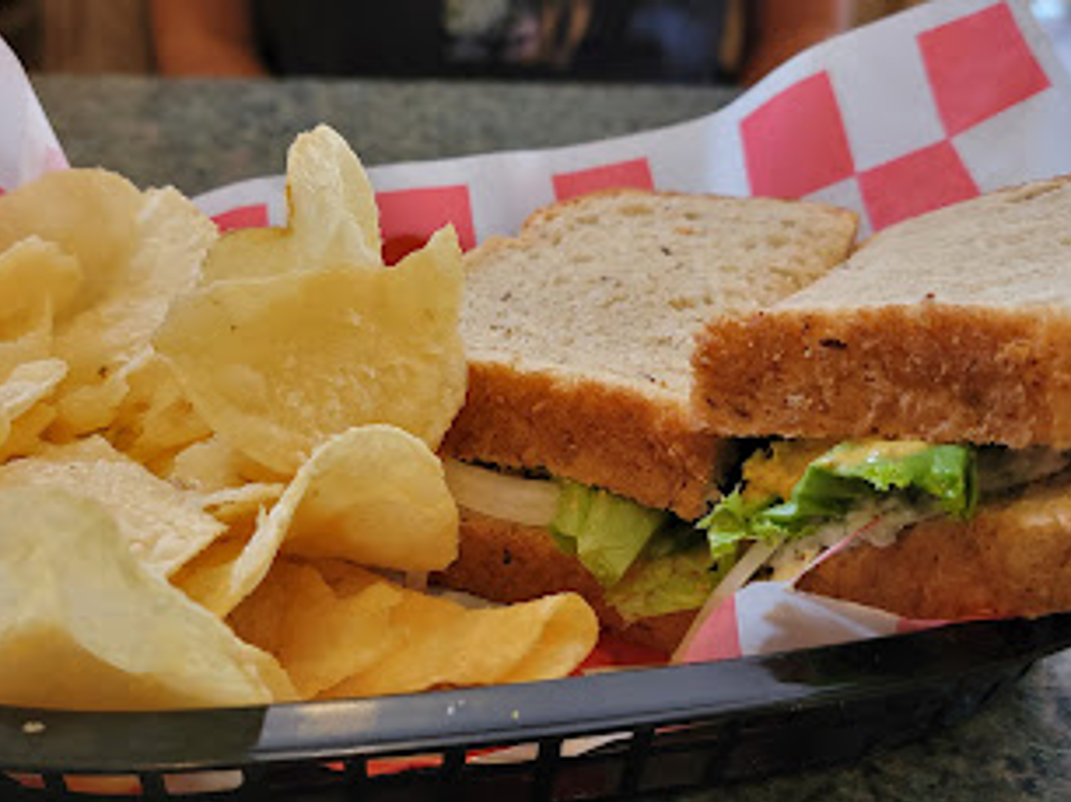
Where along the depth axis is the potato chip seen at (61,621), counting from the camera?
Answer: approximately 11.8 in
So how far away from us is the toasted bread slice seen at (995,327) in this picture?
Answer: approximately 13.1 in
